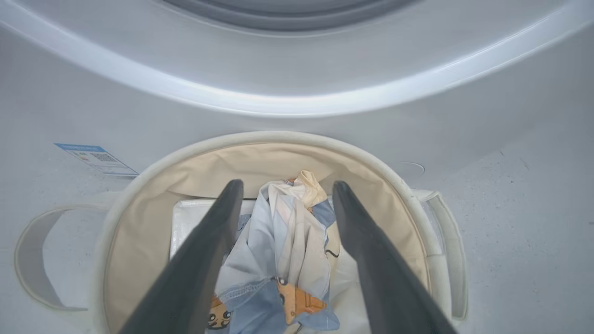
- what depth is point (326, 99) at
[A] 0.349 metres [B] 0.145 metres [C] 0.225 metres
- [C]
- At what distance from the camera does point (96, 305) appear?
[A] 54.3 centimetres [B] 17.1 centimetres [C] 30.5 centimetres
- [B]
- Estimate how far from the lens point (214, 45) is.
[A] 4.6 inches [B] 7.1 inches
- [B]
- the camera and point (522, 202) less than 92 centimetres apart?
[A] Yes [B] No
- [A]
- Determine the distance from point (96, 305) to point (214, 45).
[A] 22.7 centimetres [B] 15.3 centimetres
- [A]
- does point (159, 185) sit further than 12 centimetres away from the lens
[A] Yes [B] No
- [A]
